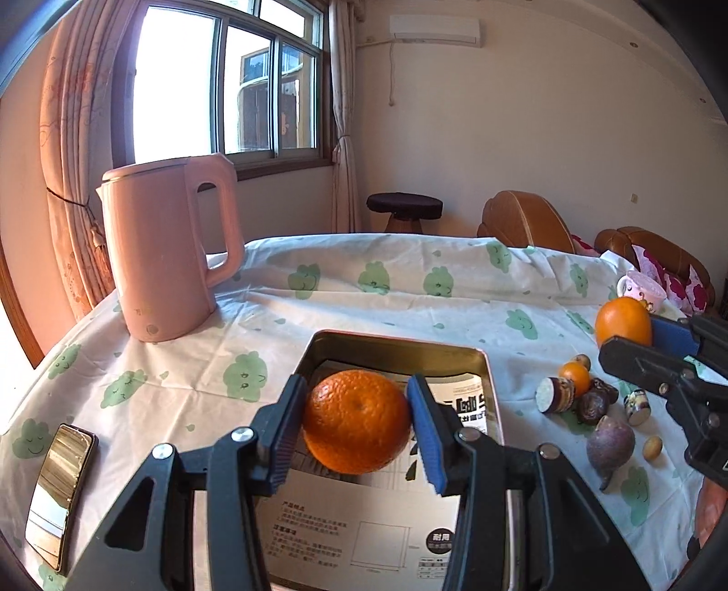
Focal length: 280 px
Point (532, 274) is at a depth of 0.379 m.
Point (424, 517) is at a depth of 0.140 m.
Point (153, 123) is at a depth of 0.716 m.
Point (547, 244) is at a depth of 1.052 m.
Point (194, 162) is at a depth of 0.241 m.
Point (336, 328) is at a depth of 0.311 m.
